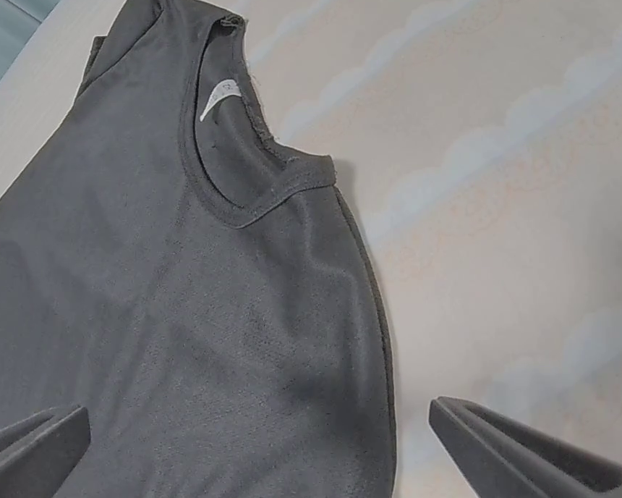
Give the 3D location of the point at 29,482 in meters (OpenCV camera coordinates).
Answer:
(-0.057, 0.051, 0.058)

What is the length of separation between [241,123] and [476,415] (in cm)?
17.3

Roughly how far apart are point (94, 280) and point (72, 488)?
0.476 feet

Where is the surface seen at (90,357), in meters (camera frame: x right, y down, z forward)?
(-0.141, 0.073, 0.214)

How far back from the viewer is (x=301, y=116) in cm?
18.8

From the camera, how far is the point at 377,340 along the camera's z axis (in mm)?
128

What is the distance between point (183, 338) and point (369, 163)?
0.12m

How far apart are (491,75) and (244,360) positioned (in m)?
0.16

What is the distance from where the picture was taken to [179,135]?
0.755 ft

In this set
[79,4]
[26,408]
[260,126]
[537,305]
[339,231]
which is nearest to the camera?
[537,305]

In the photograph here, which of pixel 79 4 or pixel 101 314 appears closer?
pixel 101 314

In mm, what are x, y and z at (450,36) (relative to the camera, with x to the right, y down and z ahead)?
(68, -96, 157)

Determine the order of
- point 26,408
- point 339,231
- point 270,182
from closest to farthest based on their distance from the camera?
point 339,231 < point 270,182 < point 26,408

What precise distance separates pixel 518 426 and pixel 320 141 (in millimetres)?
142

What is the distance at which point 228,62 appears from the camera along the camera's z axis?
0.23m

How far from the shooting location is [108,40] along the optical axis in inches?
12.48

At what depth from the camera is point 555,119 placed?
0.12m

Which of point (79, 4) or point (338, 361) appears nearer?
point (338, 361)

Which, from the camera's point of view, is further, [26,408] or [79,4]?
[79,4]

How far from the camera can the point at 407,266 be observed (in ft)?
0.45

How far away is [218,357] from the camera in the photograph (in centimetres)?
16.3

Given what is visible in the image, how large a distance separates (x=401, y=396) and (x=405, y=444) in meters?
0.02

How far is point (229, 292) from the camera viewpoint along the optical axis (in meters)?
0.17
